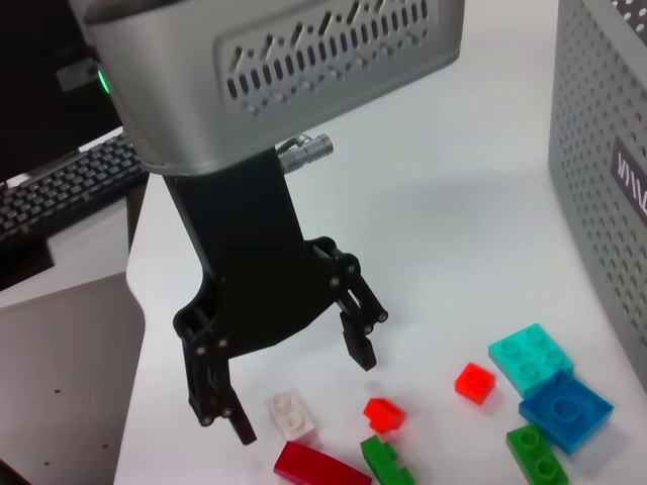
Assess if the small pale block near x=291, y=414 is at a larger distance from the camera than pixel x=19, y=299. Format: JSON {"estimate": false}
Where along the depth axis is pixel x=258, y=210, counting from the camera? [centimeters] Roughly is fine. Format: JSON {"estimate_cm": 22}
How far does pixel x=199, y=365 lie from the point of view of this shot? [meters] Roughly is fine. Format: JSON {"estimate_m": 0.25}
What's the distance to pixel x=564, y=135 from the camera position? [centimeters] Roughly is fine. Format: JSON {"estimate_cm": 36}
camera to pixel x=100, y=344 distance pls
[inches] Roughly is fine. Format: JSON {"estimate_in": 31}
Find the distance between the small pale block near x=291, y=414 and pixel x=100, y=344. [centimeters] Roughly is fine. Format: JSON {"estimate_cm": 54}
